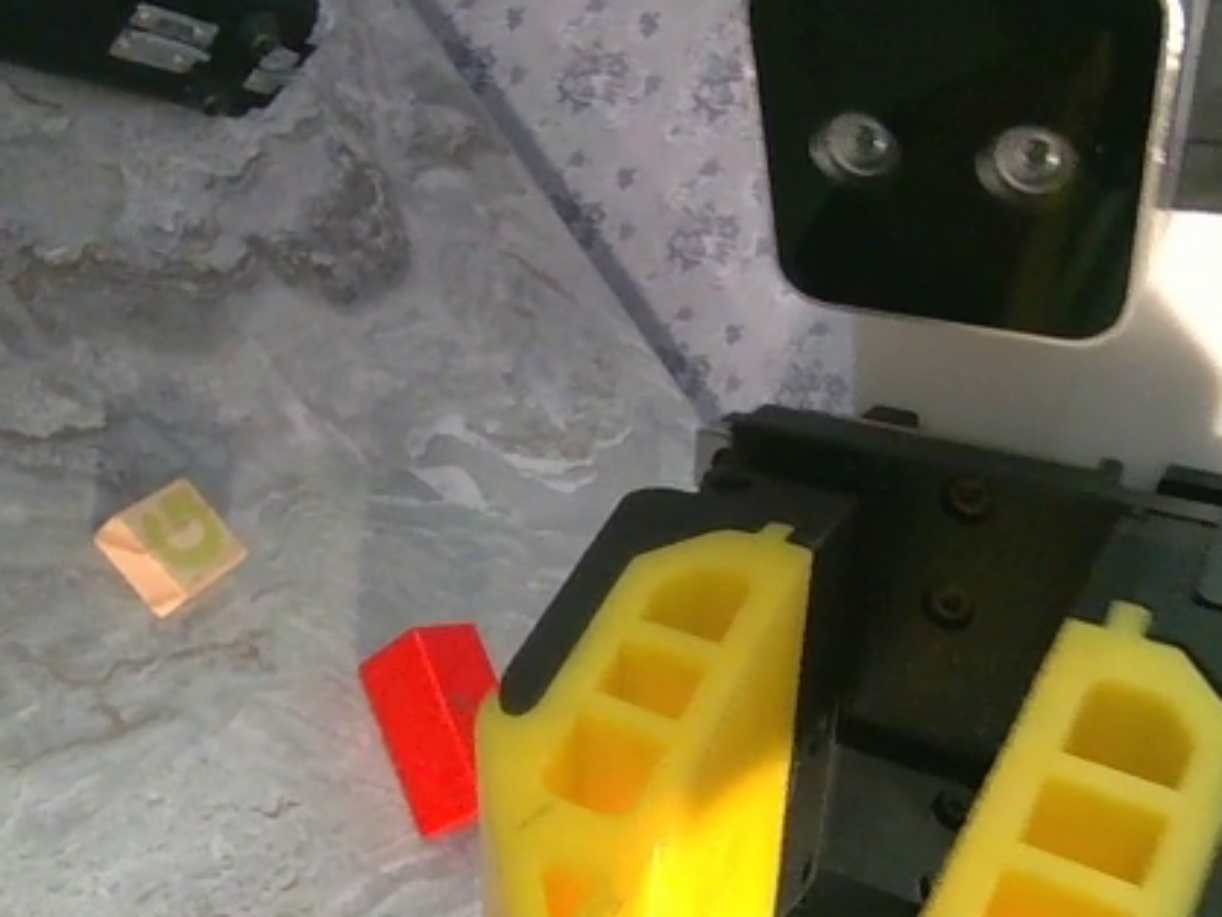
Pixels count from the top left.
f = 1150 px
> How wide is the small tan cube where the fingers would close on it?
3.1 centimeters
> depth of the red block
35.4 centimeters
> I'm wondering how far the red block at column 432, row 678 is from the small tan cube at column 171, row 546.
8.5 centimeters
